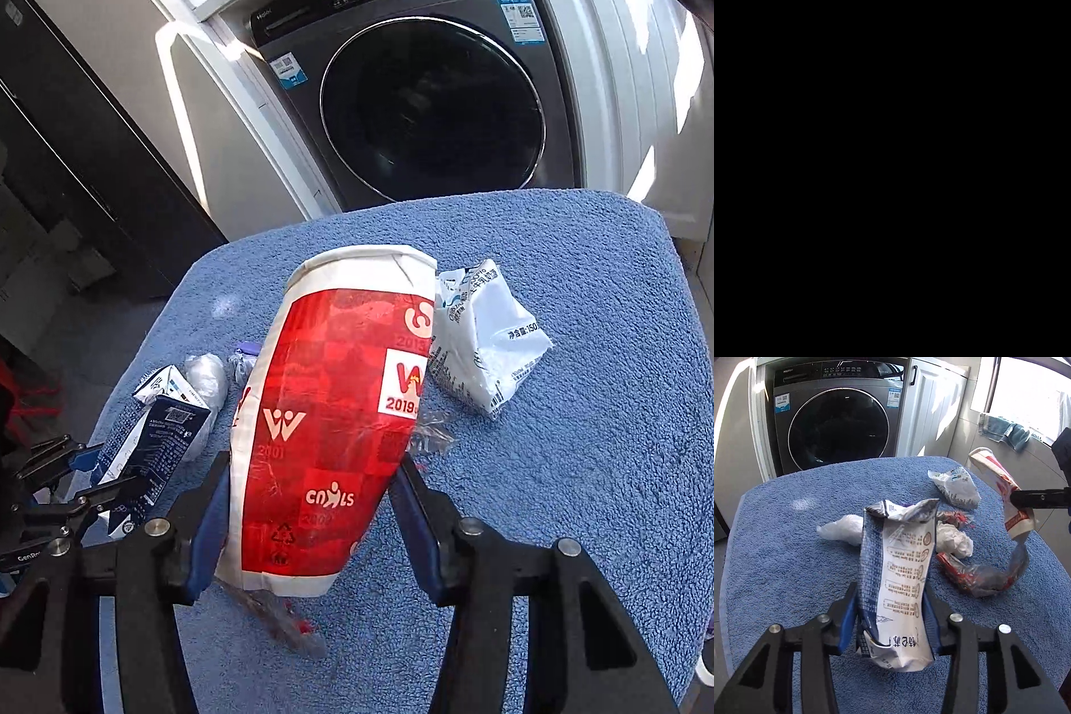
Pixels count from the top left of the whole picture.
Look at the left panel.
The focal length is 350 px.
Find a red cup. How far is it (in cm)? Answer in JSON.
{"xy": [336, 425], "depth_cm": 10.4}
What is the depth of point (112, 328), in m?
2.02
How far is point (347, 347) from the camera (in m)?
0.11
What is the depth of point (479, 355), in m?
0.15
